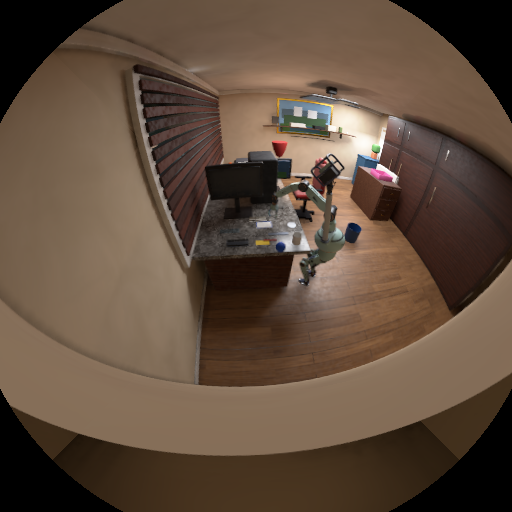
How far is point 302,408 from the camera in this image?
1.17 inches

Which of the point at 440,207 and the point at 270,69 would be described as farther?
the point at 440,207

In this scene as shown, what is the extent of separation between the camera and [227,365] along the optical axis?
161.7 cm

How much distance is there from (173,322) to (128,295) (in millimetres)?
610

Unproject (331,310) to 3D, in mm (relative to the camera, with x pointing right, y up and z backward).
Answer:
(977, -705, -2028)

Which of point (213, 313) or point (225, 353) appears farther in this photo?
point (213, 313)

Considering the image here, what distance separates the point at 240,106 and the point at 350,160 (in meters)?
3.785

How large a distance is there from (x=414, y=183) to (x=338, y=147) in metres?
2.712

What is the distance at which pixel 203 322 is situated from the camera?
1.970m

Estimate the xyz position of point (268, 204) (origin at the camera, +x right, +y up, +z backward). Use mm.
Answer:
(170, 699, -2284)

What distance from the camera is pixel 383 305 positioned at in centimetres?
198.7

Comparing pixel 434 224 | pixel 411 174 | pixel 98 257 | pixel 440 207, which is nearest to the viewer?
pixel 98 257

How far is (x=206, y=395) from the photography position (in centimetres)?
8.6

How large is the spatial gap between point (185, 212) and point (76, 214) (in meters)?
1.122

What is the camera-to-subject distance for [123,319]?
0.672 meters

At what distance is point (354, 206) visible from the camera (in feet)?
12.422

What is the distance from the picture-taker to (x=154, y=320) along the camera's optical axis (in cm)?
97.8

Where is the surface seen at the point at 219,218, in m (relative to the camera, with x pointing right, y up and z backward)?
(-0.452, 0.464, -2.086)

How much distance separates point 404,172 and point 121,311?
198.12 inches

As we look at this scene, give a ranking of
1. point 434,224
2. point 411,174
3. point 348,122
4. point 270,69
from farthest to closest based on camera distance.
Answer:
point 348,122 → point 411,174 → point 434,224 → point 270,69

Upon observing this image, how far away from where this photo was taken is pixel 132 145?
70.5 cm

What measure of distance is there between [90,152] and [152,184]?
56.0 centimetres

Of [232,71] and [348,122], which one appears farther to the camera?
[348,122]
